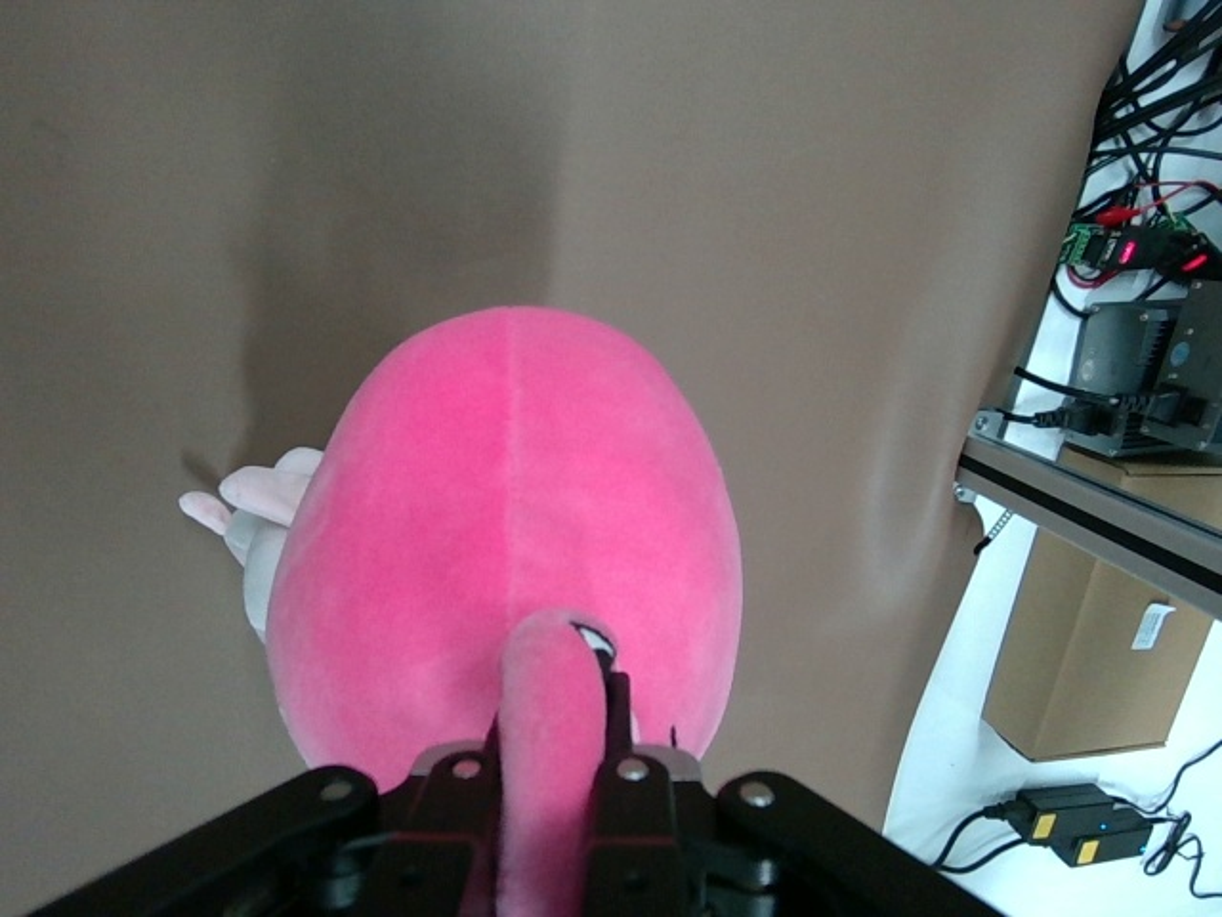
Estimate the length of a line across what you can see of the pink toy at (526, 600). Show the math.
True size ≈ 12.7 cm
Edge pixels: (306, 756), (717, 467)
Size in pixels = √((717 - 306)² + (756 - 467)²) = 502 px
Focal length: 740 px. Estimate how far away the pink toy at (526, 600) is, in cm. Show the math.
Depth = focal length × true size / size in pixels = 740 × 12.7 / 502 = 18.7 cm
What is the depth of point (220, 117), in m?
0.405
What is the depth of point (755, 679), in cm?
63.1
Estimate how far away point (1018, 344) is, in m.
0.594
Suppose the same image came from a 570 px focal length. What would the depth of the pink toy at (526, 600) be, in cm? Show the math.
Depth = focal length × true size / size in pixels = 570 × 12.7 / 502 = 14.4 cm
